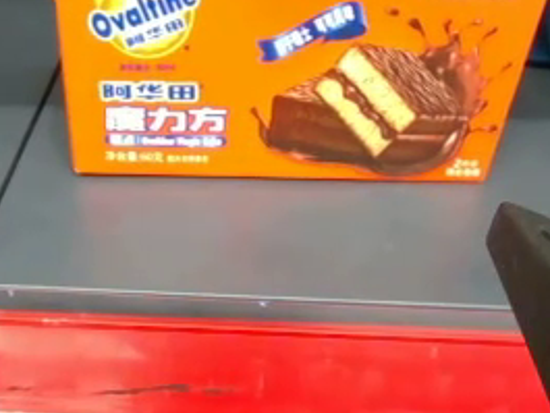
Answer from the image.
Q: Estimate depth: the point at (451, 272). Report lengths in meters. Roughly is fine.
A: 0.27 m.
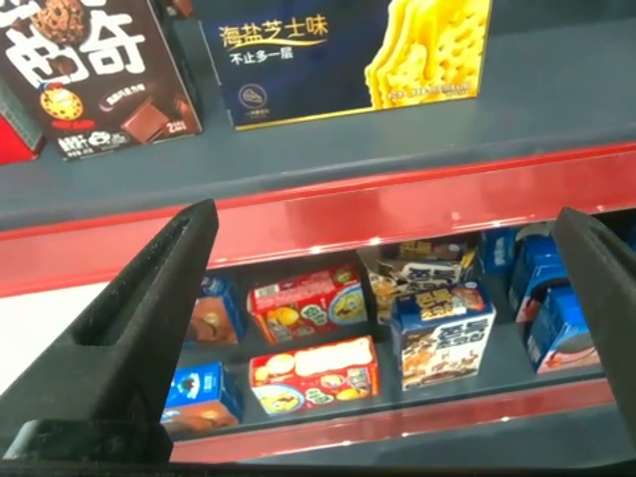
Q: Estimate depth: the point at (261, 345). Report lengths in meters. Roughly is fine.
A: 0.61 m.
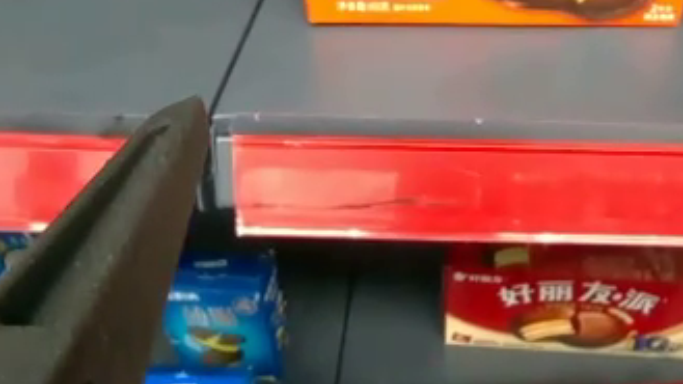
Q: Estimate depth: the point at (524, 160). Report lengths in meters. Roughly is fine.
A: 0.26 m.
